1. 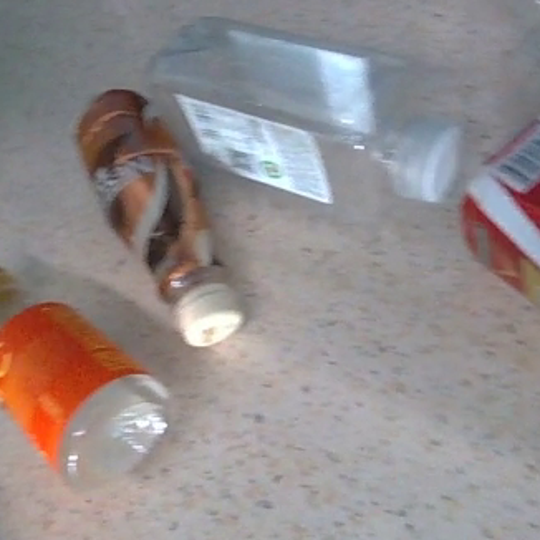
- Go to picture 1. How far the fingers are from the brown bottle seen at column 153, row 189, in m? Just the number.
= 0.263
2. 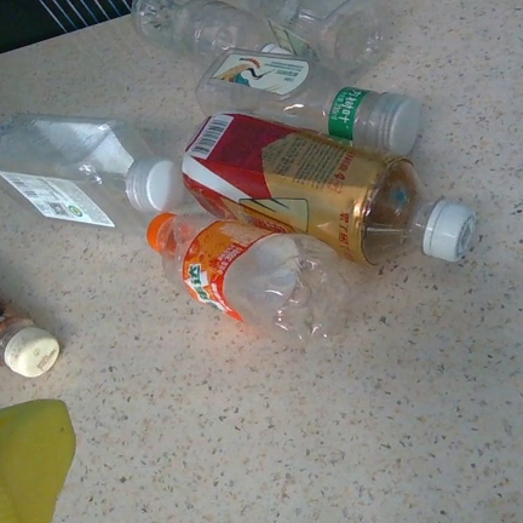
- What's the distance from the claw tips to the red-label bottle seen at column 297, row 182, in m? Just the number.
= 0.184
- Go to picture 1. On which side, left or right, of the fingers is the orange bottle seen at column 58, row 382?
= left
